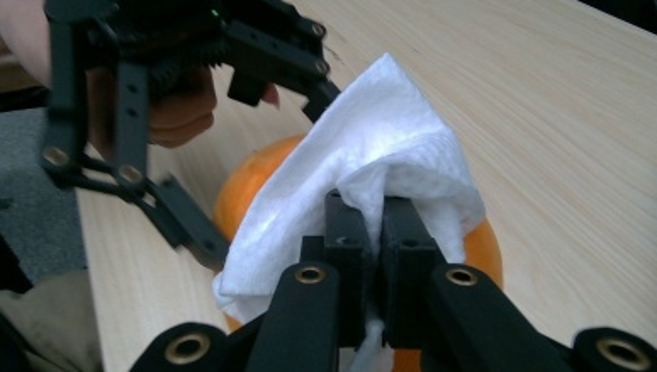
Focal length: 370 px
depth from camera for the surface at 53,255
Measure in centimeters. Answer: It's roughly 101.7 centimeters from the lens.
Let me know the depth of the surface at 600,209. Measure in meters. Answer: The surface at 600,209 sits about 0.261 meters away.
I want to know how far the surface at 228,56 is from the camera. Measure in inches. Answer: Around 6.5 inches.
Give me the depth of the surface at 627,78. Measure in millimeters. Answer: Roughly 361 millimeters.
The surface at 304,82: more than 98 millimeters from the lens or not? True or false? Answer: True.
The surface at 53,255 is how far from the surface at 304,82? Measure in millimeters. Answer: Roughly 1155 millimeters in a straight line.
